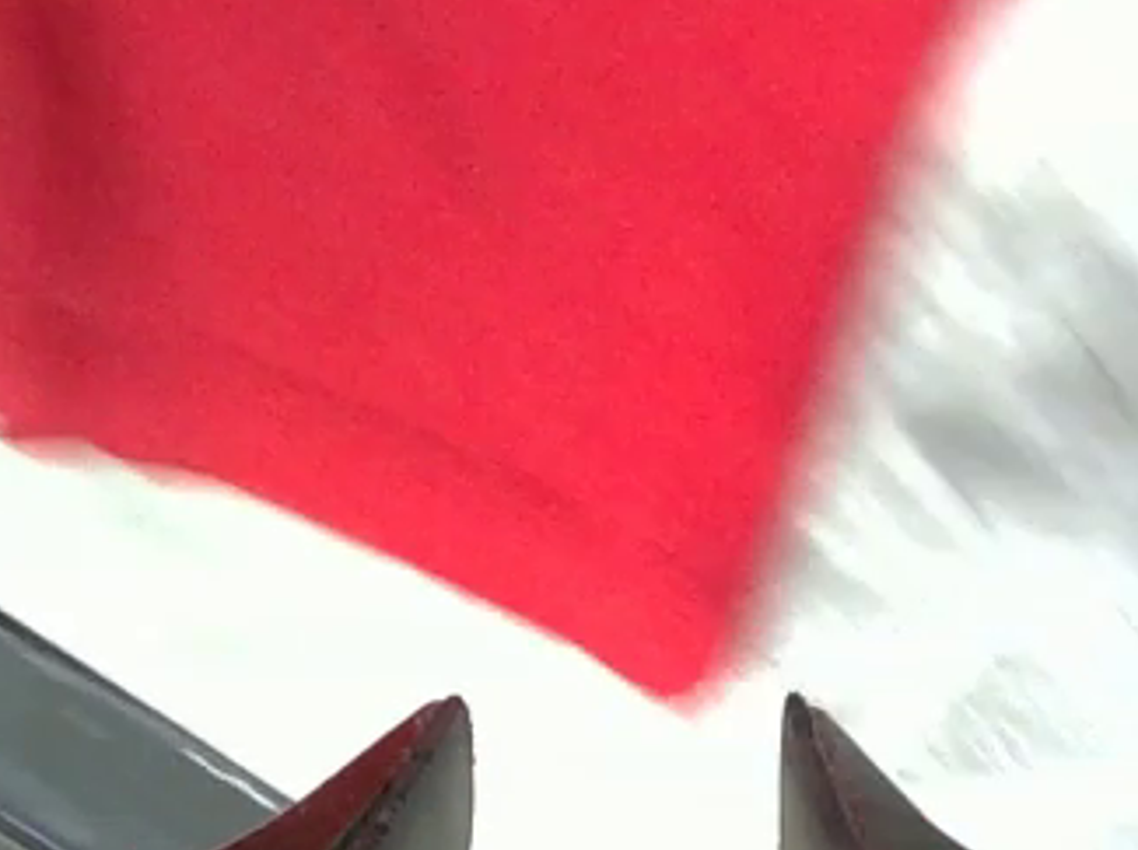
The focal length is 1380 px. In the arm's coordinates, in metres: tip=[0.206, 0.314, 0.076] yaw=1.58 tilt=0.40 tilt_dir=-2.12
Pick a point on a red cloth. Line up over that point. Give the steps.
Red cloth: pixel (365, 131)
Where the gripper would land: (773, 455)
Error right in the image ≈ -0.057 m
Error up in the image ≈ 0.041 m
Image right, in the arm's axes = (cos(yaw), sin(yaw)) = (cos(1.58), sin(1.58)) = (-0.009, 1.000)
Image up, in the arm's axes = (-sin(yaw), cos(yaw)) = (-1.000, -0.009)
Move = error right · image right + error up · image up = -0.057 · (-0.009, 1.000) + 0.041 · (-1.000, -0.009) = (-0.040, -0.057) m
New position = tip + move = (0.206, 0.314) + (-0.040, -0.057) = (0.166, 0.257) m
Distance to move = √((-0.040)² + (-0.057)²) = 0.070 m
Lined up before the move (within 0.02 m)? 0.070 ≥ 0.02, so no
